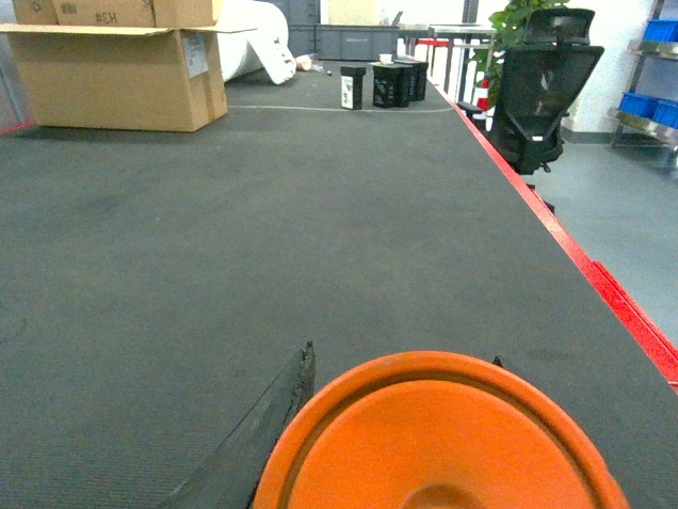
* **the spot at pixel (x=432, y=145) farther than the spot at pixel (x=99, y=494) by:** 30.5 in
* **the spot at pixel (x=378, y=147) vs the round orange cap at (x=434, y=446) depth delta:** 39.3 in
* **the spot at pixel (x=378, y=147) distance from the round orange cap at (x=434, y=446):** 41.0 in
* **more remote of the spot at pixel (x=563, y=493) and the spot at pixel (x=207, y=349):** the spot at pixel (x=207, y=349)
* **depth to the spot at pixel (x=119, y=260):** 22.8 in
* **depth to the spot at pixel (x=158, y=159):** 38.1 in
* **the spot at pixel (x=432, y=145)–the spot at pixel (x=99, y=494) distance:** 38.5 in
